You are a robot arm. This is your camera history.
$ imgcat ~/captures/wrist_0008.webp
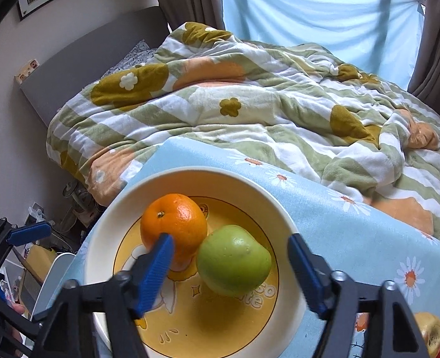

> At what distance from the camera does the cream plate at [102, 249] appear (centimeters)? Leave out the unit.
16.1
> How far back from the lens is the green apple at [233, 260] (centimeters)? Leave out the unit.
11.4
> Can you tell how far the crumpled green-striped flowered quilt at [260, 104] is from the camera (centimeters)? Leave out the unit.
52.5
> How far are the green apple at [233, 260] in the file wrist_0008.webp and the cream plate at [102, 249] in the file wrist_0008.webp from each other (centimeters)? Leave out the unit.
13.8
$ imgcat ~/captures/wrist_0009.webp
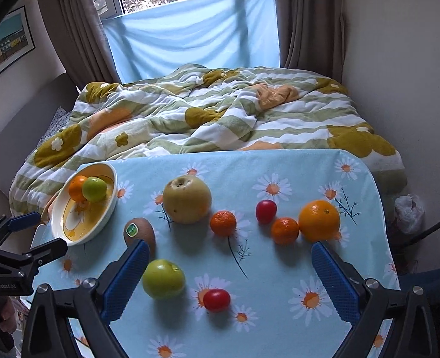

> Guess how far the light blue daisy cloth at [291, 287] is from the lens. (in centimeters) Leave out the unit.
20.5
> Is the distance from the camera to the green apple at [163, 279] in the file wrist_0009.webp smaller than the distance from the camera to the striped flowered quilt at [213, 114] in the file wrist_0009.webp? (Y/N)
Y
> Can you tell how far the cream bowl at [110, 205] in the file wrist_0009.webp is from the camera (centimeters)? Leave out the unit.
29.2
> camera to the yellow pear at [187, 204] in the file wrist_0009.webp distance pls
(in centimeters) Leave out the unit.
25.2
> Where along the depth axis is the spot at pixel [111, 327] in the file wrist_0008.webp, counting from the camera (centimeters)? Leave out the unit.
4.3
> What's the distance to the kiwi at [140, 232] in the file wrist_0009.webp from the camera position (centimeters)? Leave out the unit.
25.2
